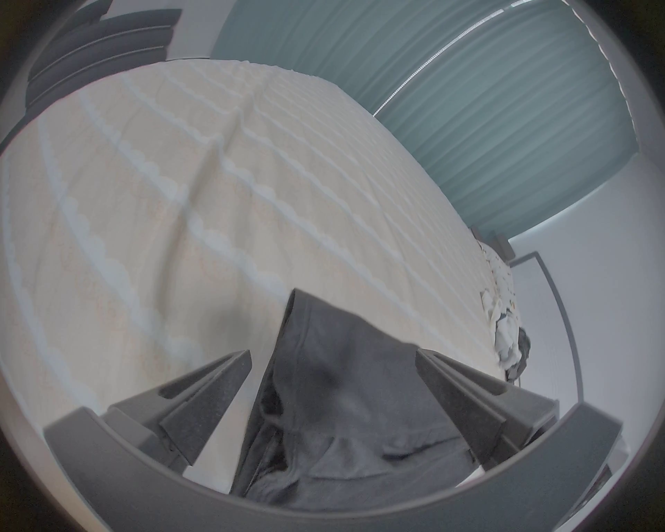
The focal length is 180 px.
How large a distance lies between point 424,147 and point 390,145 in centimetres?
74.8

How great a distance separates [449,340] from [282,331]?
0.307m

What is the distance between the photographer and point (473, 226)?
1.431m

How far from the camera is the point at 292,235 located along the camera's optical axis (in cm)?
17.0

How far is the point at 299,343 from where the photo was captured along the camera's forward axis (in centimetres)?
12.3

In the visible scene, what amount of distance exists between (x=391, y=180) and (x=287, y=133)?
0.284 meters

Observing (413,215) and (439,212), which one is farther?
(439,212)

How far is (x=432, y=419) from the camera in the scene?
6.45 inches

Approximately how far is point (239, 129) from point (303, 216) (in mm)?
150

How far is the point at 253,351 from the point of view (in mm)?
108

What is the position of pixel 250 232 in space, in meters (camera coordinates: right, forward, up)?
(-0.069, 0.144, 0.028)

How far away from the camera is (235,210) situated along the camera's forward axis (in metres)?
0.142

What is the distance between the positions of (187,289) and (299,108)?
42.1 cm

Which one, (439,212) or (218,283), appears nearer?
(218,283)

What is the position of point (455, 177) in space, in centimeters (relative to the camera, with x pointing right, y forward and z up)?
(100.5, 118.5, 71.4)

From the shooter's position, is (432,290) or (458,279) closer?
(432,290)

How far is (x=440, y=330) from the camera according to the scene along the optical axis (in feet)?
0.886

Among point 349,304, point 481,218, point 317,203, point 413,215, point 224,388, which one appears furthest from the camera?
point 481,218

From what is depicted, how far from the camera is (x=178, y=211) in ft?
0.344

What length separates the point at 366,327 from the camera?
169 mm

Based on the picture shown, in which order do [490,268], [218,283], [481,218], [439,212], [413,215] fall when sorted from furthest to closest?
[481,218] > [490,268] > [439,212] > [413,215] > [218,283]

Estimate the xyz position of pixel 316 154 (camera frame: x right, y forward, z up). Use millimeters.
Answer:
(-24, 257, 177)

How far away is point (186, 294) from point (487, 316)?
0.810m
